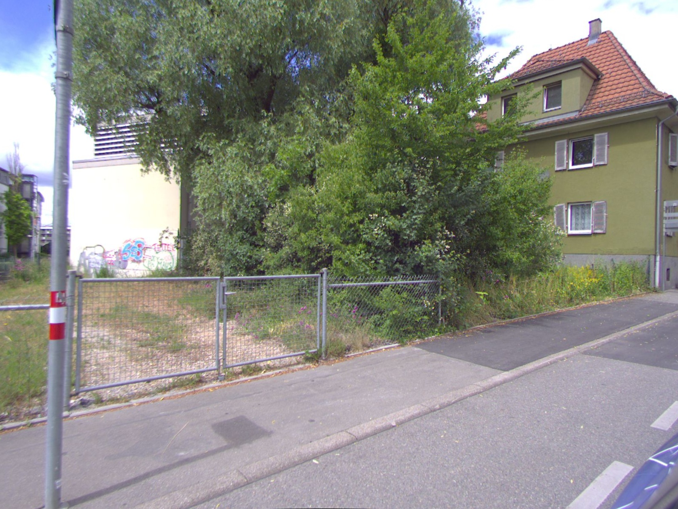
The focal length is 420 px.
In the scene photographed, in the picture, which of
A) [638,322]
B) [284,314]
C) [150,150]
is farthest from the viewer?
[150,150]

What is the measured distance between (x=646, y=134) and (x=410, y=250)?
1485 cm

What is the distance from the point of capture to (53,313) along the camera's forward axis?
8623mm

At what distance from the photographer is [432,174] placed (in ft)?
27.2

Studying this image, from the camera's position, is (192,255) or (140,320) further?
(192,255)

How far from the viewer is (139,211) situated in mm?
24007

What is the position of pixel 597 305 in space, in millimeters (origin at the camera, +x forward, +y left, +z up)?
(11365, -6800, -1288)

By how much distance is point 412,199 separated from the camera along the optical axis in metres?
7.75

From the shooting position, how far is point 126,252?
960 inches

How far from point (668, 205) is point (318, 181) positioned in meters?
15.6

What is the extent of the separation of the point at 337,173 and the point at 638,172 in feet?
47.6

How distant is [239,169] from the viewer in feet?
41.2

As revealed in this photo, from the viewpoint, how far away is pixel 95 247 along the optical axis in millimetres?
25237

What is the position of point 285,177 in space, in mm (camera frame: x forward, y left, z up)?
(12032, 1549, 2119)

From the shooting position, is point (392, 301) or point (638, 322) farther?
point (638, 322)

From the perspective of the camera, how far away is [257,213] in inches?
497

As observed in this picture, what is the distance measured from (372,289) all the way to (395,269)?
0.56 meters

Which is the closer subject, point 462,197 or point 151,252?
point 462,197

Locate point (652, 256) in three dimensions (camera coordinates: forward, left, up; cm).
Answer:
(1649, -1194, -7)

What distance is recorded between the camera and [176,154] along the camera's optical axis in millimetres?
16423

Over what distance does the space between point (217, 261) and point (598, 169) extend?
15934mm

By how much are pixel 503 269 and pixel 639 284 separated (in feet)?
25.4

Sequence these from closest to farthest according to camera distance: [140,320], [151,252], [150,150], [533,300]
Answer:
[140,320]
[533,300]
[150,150]
[151,252]
